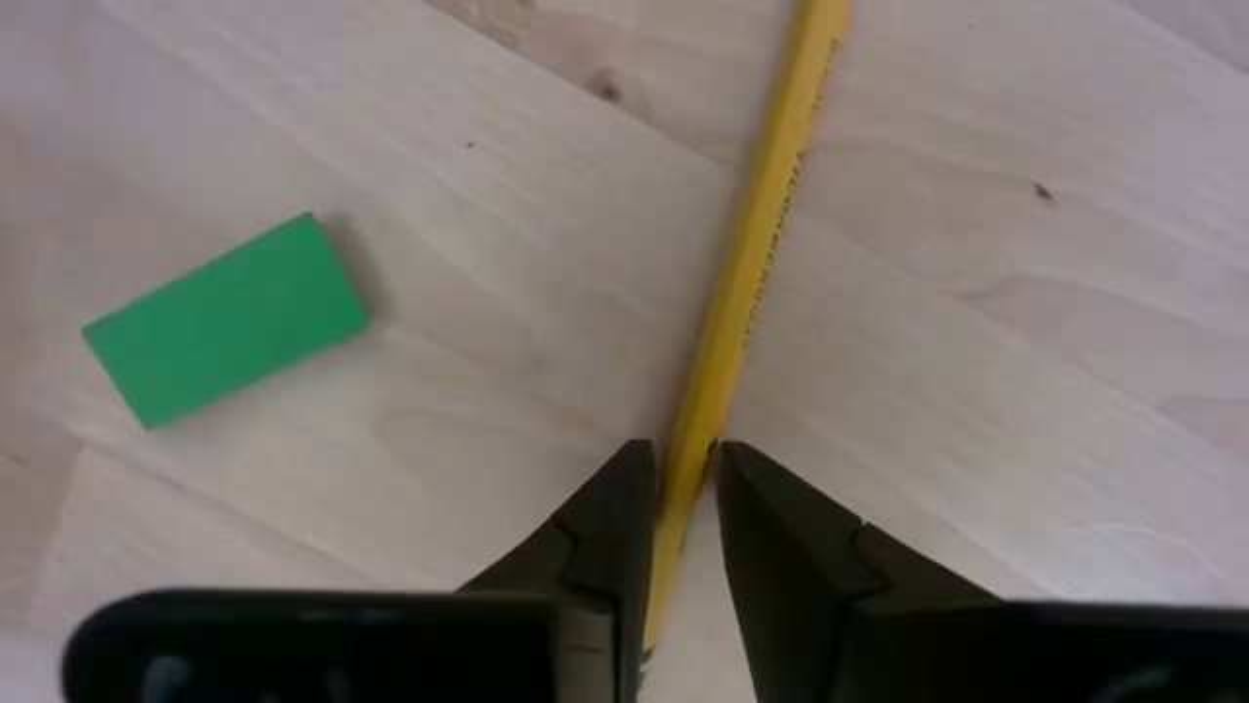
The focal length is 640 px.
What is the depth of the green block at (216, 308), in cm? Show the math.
Physical span ≈ 1.8 cm
Opposite edges: (197, 270), (253, 379)
Apparent span = √((253 − 197)² + (379 − 270)²) = 123 px
Distance = focal length × physical span ÷ apparent span = 640 × 1.8 ÷ 123 = 9.4 cm
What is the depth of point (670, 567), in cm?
10.8
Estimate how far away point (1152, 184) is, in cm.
9.4
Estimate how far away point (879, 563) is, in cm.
6.3
